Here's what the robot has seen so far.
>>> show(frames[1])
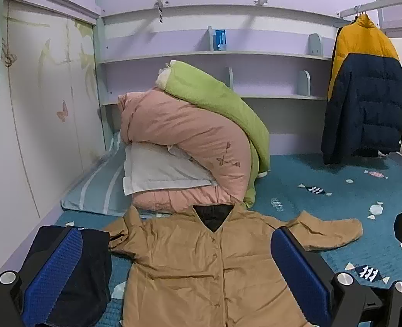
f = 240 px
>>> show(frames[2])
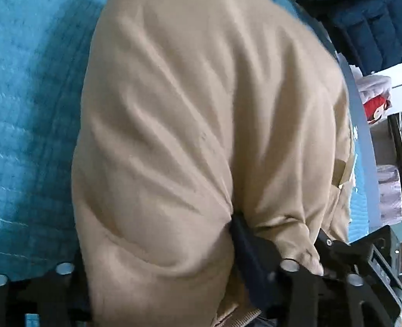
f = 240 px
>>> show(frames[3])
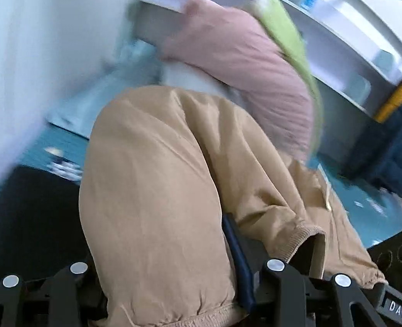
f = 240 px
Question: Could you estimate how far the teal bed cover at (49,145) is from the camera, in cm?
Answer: 46.8

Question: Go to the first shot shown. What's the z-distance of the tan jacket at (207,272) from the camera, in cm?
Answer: 57.3

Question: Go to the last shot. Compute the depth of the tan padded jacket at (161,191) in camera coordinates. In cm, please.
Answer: 9.7

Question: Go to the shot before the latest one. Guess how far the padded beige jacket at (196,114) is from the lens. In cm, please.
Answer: 8.8

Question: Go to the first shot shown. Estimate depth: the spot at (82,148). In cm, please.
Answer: 106.5

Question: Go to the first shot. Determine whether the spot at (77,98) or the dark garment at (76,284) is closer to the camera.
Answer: dark garment at (76,284)

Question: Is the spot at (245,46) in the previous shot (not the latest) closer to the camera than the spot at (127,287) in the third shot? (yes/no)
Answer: No

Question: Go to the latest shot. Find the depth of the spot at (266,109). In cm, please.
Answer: 60.6

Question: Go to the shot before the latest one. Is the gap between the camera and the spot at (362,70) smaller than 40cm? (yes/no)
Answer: No

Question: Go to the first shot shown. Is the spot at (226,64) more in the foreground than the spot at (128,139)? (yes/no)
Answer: No

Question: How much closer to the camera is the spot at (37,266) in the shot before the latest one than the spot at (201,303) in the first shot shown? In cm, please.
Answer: 38.0

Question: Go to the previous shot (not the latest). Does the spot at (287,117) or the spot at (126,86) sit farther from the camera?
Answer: spot at (287,117)

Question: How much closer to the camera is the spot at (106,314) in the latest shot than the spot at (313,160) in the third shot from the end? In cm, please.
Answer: 128.9

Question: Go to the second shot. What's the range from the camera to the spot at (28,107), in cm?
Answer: 11.8

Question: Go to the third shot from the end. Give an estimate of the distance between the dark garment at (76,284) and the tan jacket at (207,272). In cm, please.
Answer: 33.1

